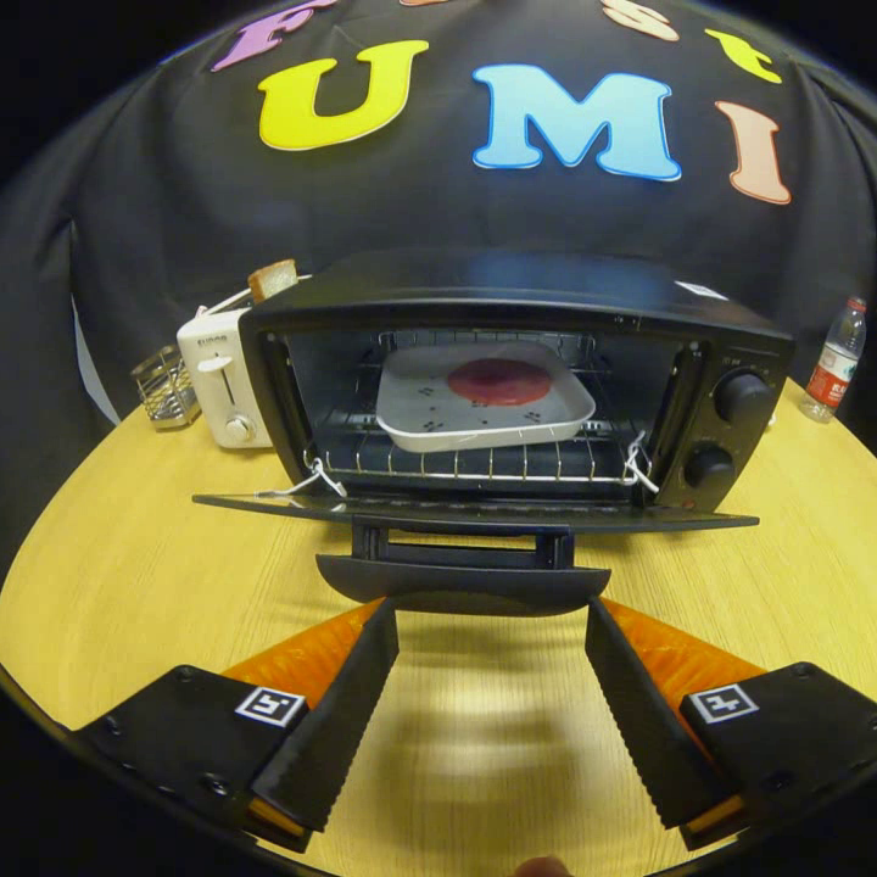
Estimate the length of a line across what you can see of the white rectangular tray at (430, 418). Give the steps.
Actual span: about 15.0 cm
Edge pixels: (377, 402), (586, 390)
Apparent span = sqrt((586 - 377)^2 + (402 - 390)^2) = 209 px
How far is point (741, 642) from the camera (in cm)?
20.0
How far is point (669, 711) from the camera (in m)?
0.067
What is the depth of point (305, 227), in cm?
51.5
